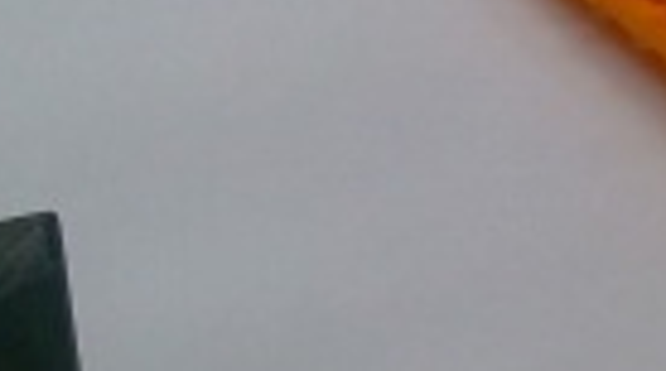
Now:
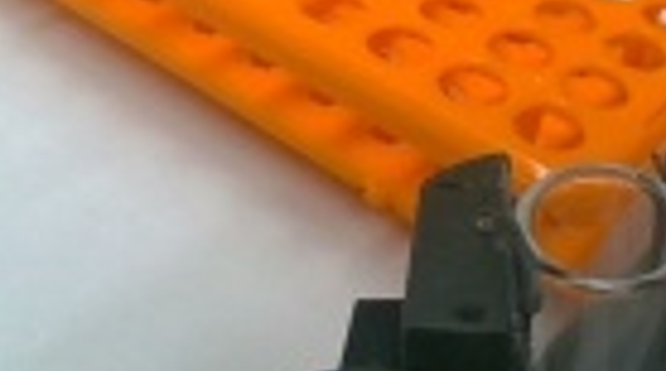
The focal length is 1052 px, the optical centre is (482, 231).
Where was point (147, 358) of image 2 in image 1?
out of view
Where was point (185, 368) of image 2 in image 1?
out of view
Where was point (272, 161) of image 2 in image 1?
out of view
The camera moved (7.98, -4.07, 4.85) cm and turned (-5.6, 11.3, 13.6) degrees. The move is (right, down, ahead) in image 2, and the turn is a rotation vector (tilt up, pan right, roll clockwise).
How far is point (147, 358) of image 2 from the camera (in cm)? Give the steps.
In image 1: out of view, so can't triangulate
Depth by eye ≈ 24.5 cm
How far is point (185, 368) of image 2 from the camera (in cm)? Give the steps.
In image 1: out of view, so can't triangulate
Depth by eye ≈ 24.4 cm
